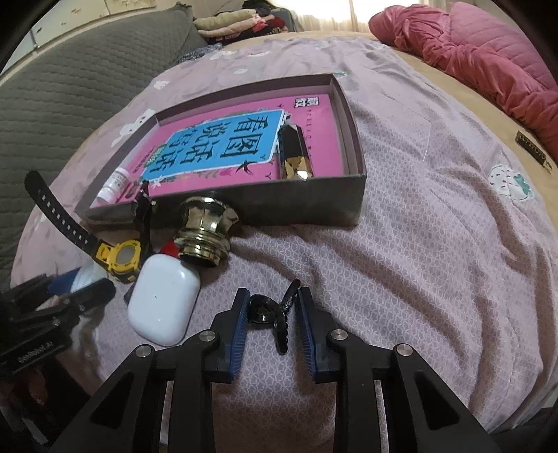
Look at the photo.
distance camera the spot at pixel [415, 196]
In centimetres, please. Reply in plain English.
From the lens, the spot at pixel [415, 196] is about 12.3 cm away.
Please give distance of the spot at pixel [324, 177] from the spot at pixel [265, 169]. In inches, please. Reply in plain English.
distance from the spot at pixel [324, 177] to the spot at pixel [265, 169] is roughly 2.9 in
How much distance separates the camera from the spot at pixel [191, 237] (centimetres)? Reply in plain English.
The spot at pixel [191, 237] appears at a camera distance of 11.9 cm.
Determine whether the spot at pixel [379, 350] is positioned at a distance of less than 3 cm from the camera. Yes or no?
No
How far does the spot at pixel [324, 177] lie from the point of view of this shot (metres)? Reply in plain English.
In this image, the depth of the spot at pixel [324, 177] is roughly 0.104 m.
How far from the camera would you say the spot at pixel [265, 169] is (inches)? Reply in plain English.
Measured from the camera, the spot at pixel [265, 169] is 6.5 in away.
